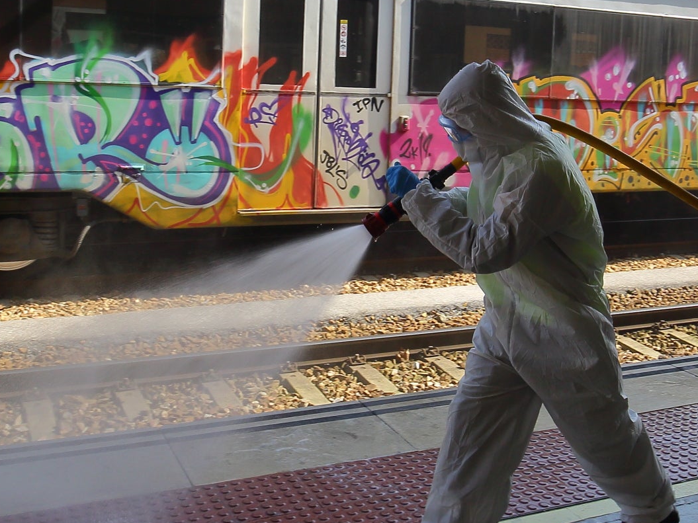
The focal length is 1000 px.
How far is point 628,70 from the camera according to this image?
10.3 m

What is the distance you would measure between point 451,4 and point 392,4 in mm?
633

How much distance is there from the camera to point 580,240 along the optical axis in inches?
126

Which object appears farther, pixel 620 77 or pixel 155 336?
pixel 620 77

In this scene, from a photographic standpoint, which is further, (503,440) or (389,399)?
(389,399)

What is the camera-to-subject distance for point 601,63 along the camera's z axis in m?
10.1

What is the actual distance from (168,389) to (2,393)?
89 centimetres

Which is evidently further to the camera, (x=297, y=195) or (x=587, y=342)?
(x=297, y=195)

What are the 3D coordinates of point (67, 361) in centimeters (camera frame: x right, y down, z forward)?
(-173, 60, 638)

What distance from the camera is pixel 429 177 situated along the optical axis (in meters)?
3.40

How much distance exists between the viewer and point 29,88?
784 centimetres

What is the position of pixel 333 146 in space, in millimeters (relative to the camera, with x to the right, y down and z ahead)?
(-129, -1057, 9067)

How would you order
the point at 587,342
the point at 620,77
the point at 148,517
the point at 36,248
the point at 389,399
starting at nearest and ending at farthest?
the point at 587,342 < the point at 148,517 < the point at 389,399 < the point at 36,248 < the point at 620,77

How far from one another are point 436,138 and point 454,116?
20.7ft

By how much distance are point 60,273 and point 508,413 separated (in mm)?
6357

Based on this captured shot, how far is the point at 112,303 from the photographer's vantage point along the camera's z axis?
314 inches

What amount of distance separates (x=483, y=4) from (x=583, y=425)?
22.6ft

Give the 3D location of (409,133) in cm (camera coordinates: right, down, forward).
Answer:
(59, -122, 935)

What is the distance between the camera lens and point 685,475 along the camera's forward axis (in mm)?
4356

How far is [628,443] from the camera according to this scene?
132 inches

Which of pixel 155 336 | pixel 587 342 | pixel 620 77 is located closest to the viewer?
pixel 587 342

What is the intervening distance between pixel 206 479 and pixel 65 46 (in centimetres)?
473

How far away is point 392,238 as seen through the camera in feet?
34.5
